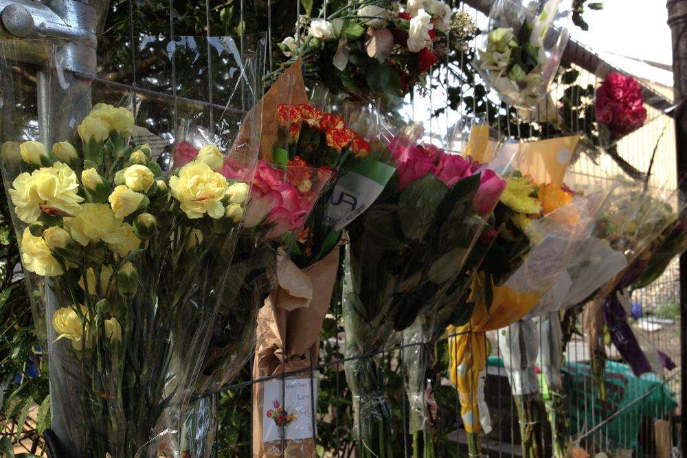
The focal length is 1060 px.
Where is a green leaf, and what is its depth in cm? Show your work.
Location: (420, 205)
Edge pixels: (406, 237), (433, 175)
Size in pixels = √((433 - 406)² + (237 - 175)²) = 68 px
Real size ≈ 8.9 cm
Distance from the camera = focal length · real size / size in pixels = 1060 · 8.9 / 68 = 138.7 cm
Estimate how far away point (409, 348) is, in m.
1.621
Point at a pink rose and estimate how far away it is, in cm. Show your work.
Location: (488, 192)
Edge pixels: (480, 214), (494, 173)
Size in pixels = √((494 - 480)² + (214 - 173)²) = 43 px
Real size ≈ 6.0 cm
Distance from the camera = focal length · real size / size in pixels = 1060 · 6.0 / 43 = 147.9 cm
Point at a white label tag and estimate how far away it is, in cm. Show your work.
Location: (288, 409)
Edge pixels: (277, 440), (299, 378)
Size in pixels = √((299 - 277)² + (440 - 378)²) = 66 px
Real size ≈ 8.6 cm
Distance from the camera = focal length · real size / size in pixels = 1060 · 8.6 / 66 = 138.1 cm
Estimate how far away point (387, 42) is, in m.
1.501
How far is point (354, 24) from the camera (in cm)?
150.3
